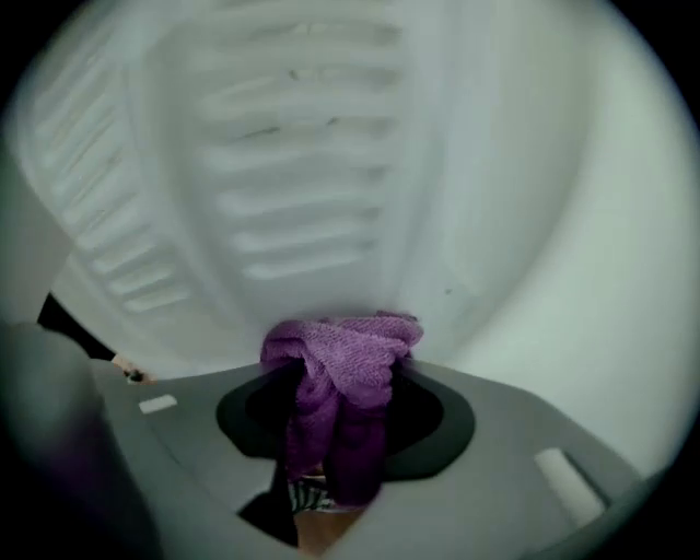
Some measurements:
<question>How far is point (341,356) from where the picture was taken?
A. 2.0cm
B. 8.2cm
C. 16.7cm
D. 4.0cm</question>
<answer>B.</answer>
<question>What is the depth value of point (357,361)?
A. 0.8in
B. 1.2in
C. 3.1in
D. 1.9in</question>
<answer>C.</answer>
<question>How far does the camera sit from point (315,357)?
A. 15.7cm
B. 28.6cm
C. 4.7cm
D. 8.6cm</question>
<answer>D.</answer>
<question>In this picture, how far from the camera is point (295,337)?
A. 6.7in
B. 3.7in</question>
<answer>B.</answer>
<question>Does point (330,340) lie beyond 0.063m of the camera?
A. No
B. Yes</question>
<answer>B.</answer>
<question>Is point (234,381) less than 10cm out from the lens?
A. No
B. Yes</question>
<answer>B.</answer>
